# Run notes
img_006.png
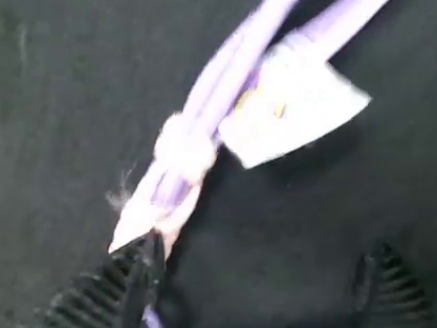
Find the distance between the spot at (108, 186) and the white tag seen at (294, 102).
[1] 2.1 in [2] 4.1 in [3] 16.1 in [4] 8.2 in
1
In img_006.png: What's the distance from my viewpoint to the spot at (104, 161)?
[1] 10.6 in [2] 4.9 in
2
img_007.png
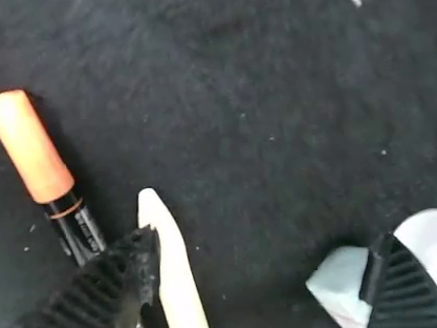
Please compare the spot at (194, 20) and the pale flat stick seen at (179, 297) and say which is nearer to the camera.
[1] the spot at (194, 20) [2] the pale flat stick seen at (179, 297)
1
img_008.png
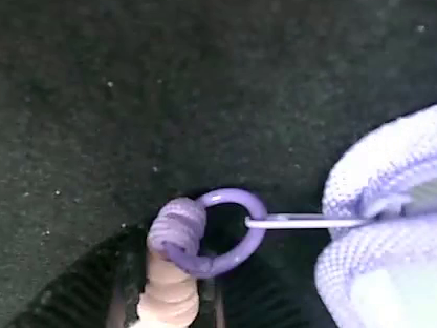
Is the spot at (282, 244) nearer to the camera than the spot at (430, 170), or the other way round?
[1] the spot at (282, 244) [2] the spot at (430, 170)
2
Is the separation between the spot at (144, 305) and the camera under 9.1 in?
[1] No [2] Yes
2
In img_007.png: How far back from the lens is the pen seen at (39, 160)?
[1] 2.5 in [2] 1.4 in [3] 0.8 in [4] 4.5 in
4
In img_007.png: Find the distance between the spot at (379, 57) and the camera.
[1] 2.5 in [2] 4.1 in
2
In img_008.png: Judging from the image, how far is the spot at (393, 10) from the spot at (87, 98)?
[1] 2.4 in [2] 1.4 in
1
